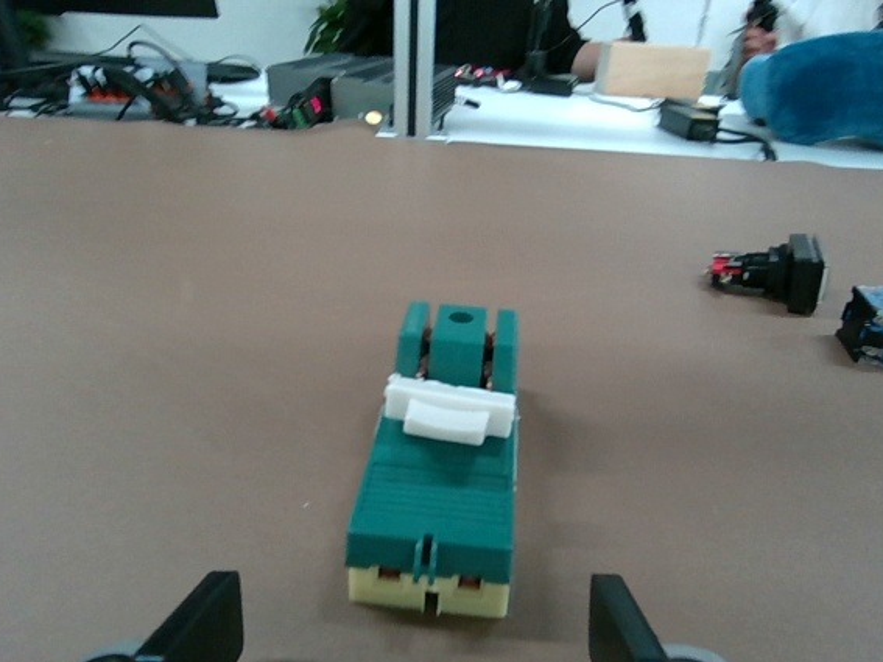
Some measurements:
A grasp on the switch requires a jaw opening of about four centimetres.
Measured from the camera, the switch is seventeen centimetres away.
